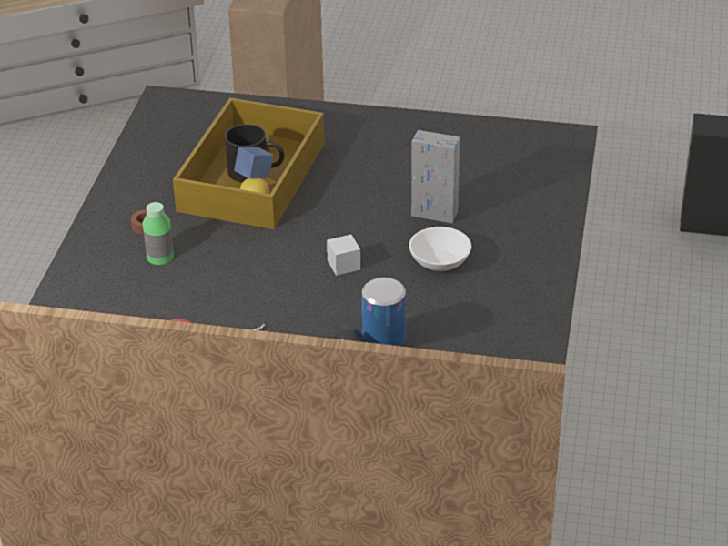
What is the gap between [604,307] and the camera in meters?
4.320

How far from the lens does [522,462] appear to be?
2.652m

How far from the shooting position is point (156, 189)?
10.707 ft

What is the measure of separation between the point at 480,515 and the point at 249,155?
0.854 meters

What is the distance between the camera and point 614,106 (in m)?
5.072

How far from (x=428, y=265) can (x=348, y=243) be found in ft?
0.495

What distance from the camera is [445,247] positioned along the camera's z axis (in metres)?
3.094

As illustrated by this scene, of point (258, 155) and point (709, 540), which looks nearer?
point (258, 155)

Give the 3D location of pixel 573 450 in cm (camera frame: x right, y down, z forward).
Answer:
(49.1, 41.6, 390.7)

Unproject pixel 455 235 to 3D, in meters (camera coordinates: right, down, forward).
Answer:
(0.169, -0.070, 3.088)

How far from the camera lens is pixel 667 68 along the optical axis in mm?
5238

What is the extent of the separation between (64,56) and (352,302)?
2426mm

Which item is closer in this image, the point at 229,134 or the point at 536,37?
the point at 229,134

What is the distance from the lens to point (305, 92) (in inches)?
183.92

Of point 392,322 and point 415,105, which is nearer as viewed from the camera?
point 392,322

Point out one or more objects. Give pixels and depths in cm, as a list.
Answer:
- can [384,312]: 281.8 cm
- bowl [439,247]: 309.5 cm

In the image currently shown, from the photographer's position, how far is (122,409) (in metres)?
2.744

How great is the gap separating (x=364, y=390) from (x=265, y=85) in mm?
1950
